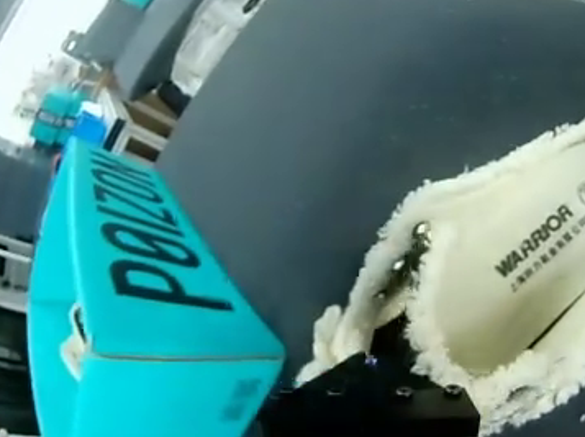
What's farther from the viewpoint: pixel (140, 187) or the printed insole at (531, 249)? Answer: pixel (140, 187)
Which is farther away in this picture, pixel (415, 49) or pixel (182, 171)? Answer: pixel (182, 171)
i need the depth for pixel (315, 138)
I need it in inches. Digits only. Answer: 12.0
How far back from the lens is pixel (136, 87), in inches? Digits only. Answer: 38.9
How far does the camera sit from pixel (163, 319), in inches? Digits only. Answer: 8.0
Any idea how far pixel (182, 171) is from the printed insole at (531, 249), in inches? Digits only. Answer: 17.0
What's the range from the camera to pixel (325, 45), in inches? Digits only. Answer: 13.6
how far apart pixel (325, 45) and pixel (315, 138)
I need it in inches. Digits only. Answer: 4.9
